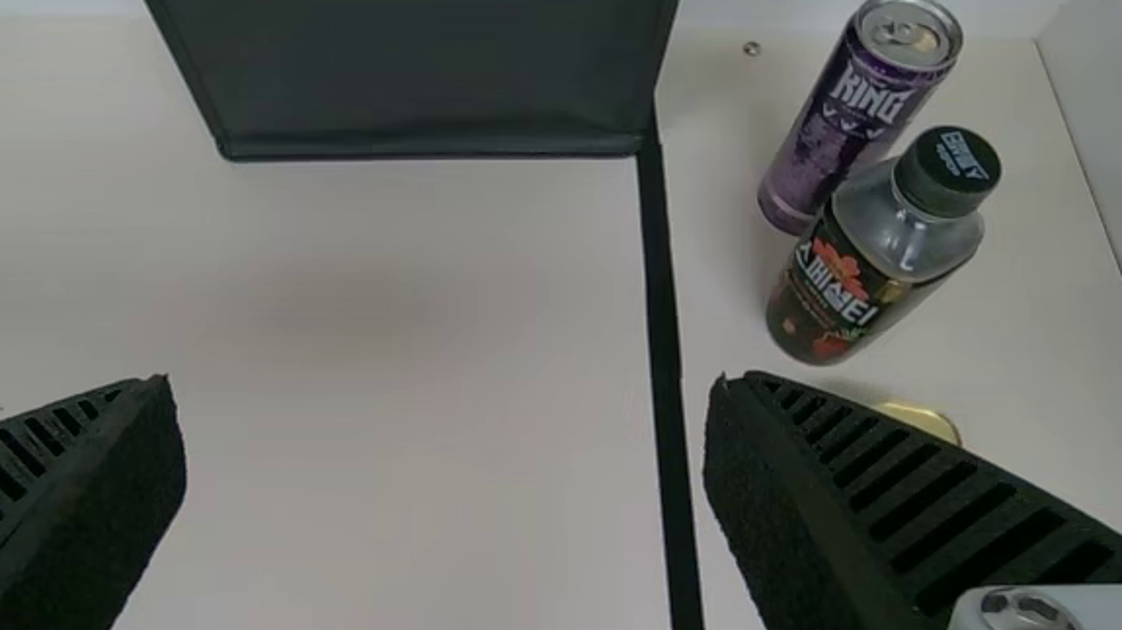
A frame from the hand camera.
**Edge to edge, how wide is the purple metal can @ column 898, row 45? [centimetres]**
I'd put it at 5.3 centimetres.

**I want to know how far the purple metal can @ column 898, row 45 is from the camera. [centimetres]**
It's 38.5 centimetres away.

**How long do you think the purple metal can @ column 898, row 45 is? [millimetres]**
Around 154 millimetres long.

